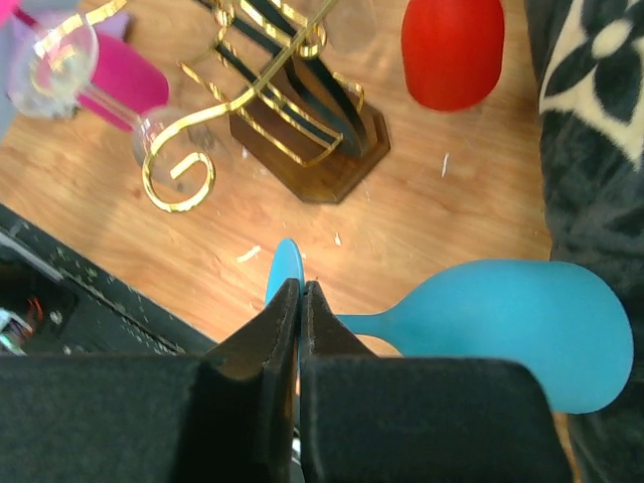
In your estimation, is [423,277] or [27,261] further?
[27,261]

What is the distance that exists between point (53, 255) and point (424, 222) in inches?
21.57

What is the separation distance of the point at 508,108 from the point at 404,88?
0.12 meters

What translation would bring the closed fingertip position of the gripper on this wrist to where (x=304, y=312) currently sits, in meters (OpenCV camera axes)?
(0.002, 0.001, -0.039)

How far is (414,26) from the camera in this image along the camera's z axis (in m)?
0.28

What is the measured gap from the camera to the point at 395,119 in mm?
460

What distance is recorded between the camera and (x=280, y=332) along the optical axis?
93 mm

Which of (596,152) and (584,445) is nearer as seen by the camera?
(596,152)

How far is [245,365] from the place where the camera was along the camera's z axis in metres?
0.07

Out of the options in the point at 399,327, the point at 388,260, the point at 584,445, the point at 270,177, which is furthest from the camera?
the point at 270,177

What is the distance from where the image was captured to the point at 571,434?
296mm

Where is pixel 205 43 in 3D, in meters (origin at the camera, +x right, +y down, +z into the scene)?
(-0.171, -0.294, 0.585)

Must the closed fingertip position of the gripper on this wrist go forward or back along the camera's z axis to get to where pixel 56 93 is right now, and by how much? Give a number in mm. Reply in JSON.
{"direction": "forward", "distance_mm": 85}

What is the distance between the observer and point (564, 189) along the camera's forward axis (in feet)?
0.88

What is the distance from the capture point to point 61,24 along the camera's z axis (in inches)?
9.58

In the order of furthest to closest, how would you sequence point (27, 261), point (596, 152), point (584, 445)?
point (27, 261), point (584, 445), point (596, 152)

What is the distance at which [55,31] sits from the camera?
24.3cm

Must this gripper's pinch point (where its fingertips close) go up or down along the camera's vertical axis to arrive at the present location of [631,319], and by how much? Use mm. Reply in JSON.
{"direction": "down", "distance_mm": 22}

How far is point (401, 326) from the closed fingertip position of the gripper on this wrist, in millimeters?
44

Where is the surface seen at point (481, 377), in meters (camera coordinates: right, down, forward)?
(0.014, 0.012, 0.032)

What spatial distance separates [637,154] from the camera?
0.20 metres

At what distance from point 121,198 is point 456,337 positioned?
1.787ft

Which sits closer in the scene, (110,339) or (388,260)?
(388,260)

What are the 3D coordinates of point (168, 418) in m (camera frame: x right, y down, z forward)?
(-0.012, 0.014, 0.030)

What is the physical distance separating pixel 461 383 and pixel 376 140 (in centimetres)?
43.4

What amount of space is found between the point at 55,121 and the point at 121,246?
0.29 metres

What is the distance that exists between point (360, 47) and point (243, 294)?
0.34m
